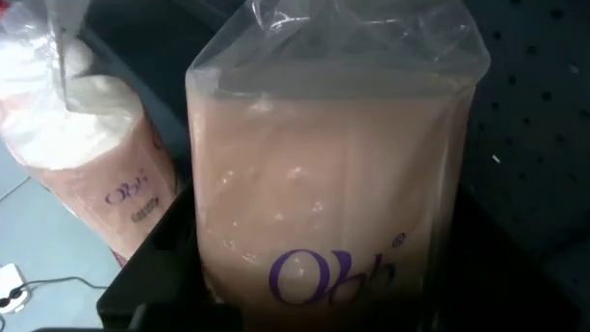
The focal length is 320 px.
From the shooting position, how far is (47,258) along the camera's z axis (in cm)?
127.0

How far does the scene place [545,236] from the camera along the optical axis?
0.281m

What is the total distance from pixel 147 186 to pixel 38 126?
0.076 metres

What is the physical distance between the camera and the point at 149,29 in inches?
24.07

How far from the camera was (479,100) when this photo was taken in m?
0.251

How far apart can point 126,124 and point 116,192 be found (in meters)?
0.050

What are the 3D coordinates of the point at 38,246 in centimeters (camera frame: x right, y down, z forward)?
(-105.3, 33.3, 128.2)

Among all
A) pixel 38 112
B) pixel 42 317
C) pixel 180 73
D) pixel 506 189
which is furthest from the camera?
pixel 42 317

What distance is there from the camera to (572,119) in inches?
8.37

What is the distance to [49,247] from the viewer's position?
1285mm

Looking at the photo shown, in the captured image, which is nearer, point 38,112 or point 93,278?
point 38,112

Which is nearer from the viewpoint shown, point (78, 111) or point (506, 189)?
point (78, 111)

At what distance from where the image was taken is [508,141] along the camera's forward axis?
25.7 centimetres

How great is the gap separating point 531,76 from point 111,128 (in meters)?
0.279

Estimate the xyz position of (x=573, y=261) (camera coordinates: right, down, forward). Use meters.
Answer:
(0.243, 0.083, 0.276)

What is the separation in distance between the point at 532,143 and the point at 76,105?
0.320m

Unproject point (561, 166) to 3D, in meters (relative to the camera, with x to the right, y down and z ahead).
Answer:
(0.200, 0.001, 0.237)

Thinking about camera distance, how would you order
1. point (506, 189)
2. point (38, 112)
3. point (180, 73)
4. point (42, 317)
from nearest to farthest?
point (38, 112) < point (506, 189) < point (180, 73) < point (42, 317)

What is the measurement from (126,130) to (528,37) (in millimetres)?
264

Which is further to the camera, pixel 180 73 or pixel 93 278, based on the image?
pixel 93 278

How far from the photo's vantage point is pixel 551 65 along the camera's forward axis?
203 mm

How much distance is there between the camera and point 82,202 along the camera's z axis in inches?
8.15

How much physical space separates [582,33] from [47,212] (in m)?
1.703
